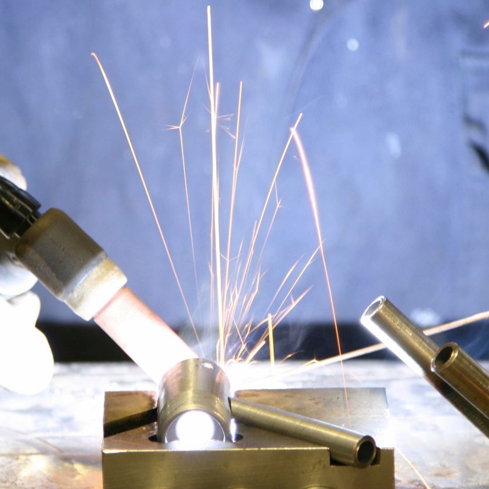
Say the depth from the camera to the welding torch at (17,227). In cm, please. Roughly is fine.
62 cm
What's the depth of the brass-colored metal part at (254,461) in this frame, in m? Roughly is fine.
0.54 m
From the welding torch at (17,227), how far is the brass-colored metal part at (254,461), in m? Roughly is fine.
0.15 m
